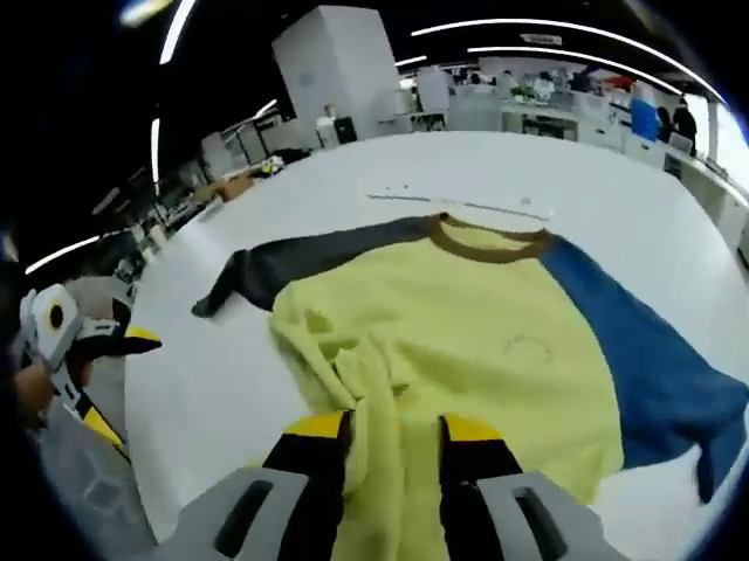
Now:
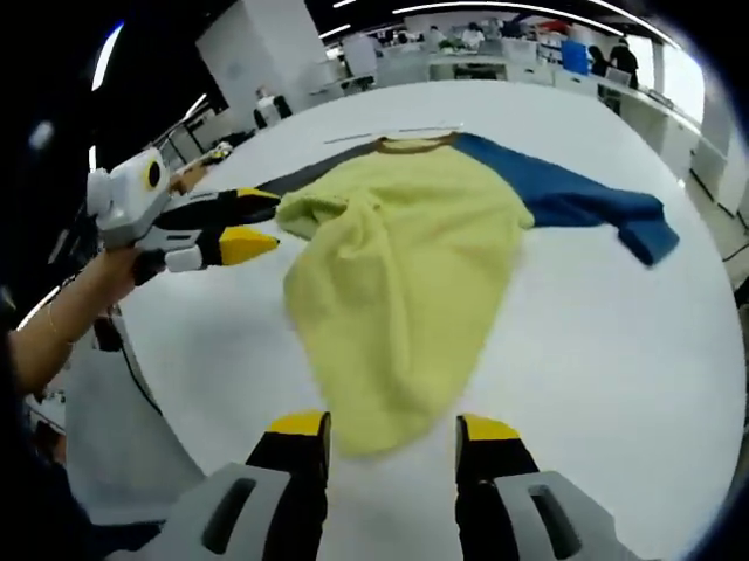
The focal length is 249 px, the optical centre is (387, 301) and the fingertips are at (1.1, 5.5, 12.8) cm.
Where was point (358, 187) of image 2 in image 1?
[389, 316]
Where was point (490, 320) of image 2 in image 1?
out of view
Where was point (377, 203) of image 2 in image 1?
[404, 381]
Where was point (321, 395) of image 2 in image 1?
out of view
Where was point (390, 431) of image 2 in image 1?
out of view
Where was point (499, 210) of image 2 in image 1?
[589, 442]
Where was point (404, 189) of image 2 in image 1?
[454, 364]
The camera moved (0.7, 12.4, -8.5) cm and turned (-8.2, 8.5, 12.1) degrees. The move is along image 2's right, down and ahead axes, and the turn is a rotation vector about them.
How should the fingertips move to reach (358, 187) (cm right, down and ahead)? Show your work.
Same point in image 1: (389, 316)
Lens distortion: too large to triangulate
Estimated depth ≈ 27.4 cm
Right of the camera ≈ -3.4 cm
Down from the camera ≈ -13.6 cm
Offset = (right, down, depth) - fingertips = (-3.4, -13.6, 27.4) - (1.1, 5.5, 12.8) = (-4.5, -19.1, 14.6) cm
If I closed now, would that point be between the fingertips? no
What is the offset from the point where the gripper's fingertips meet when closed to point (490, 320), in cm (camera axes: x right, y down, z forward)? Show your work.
Same point in image 1: out of view, so can't triangulate
Estimated depth ≈ 15.4 cm
Right of the camera ≈ 6.8 cm
Down from the camera ≈ 1.3 cm
Offset = (right, down, depth) - fingertips = (6.8, 1.3, 15.4) - (1.1, 5.5, 12.8) = (5.7, -4.2, 2.6) cm
If I closed now, would that point be between the fingertips? no
